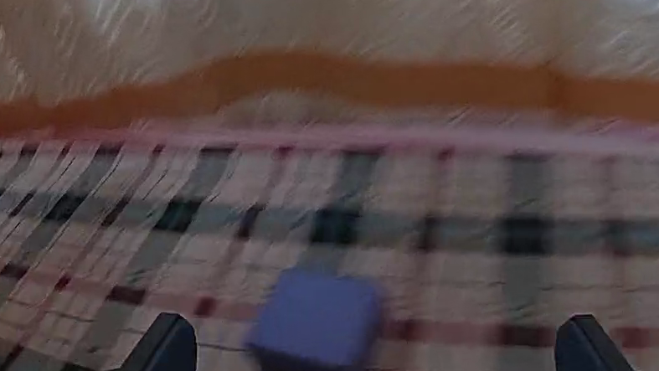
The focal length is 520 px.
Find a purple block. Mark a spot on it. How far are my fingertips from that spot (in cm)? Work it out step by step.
Where the fingertips would meet: pixel (377, 321), depth ~ 12.9 cm
Purple block: pixel (318, 332), depth ~ 16.3 cm
Ahead = object depth - fingertip depth = 16.3 - 12.9 = 3.4 cm
Right of the fingertips ~ -1.9 cm
Down from the fingertips ~ 1.3 cm
Total distance = sqrt(ahead**2 + right**2 + down**2) = sqrt(3.4**2 + (-1.9)**2 + 1.3**2) = 4.1 cm
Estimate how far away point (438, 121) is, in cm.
28.2
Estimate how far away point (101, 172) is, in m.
0.290
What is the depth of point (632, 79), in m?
0.256
